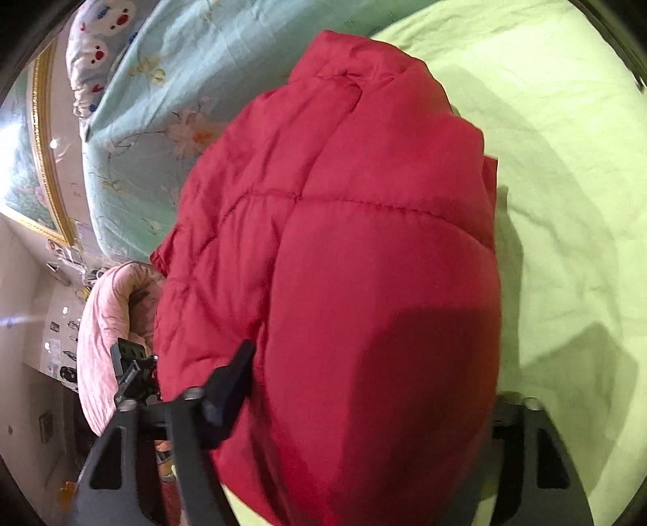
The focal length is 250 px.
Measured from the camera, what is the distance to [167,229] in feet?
1.687

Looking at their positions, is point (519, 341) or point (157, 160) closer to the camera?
point (519, 341)

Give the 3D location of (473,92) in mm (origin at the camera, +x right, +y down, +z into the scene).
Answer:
(112, -141, 127)

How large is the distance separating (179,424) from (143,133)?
379 mm

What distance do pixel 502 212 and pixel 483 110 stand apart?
0.082 metres

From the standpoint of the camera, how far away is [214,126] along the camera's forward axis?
0.273 meters

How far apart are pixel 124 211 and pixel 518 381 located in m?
0.668

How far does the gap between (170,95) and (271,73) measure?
129 mm

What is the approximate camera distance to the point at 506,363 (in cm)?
10.8

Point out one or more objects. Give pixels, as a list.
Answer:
- puffy red quilted jacket (348,251)

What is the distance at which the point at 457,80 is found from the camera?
0.134 m

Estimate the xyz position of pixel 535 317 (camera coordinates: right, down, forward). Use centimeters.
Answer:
(11.6, 2.3, 10.1)

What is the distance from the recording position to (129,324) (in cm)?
57.5

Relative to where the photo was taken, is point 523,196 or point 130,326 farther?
point 130,326

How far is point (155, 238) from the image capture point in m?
0.546

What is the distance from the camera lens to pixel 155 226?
49.4 centimetres

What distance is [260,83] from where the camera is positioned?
0.723 feet

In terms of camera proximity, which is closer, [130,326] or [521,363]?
[521,363]
